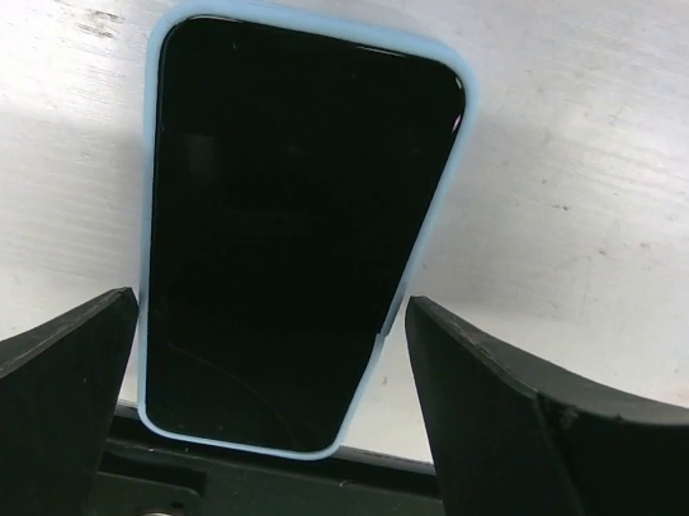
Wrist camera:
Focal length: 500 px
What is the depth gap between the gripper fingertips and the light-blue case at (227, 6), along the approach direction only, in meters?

approximately 0.031 m

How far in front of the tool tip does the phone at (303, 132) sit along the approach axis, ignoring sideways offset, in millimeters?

approximately 18 mm

